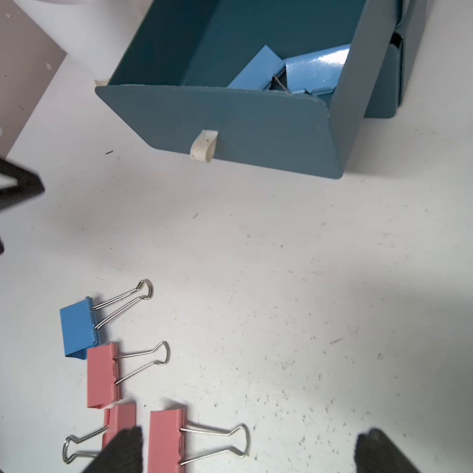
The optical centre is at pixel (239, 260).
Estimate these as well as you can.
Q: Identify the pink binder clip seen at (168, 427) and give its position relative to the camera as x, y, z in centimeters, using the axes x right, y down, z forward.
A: (-6.2, 12.7, 26.3)
